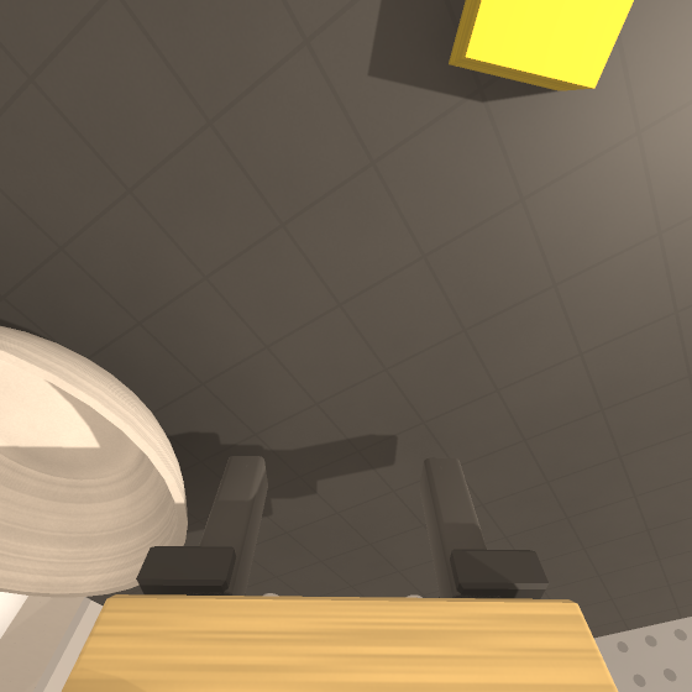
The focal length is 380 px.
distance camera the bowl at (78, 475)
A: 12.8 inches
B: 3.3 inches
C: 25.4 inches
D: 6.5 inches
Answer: D
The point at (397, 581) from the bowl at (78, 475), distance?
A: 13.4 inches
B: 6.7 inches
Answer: B
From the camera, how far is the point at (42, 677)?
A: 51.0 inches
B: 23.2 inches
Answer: A
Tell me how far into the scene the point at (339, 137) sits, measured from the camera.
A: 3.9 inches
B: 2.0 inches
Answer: A
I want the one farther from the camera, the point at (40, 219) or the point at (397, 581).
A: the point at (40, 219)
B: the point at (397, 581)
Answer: B
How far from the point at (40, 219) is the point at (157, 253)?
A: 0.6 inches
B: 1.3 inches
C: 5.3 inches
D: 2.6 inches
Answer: B
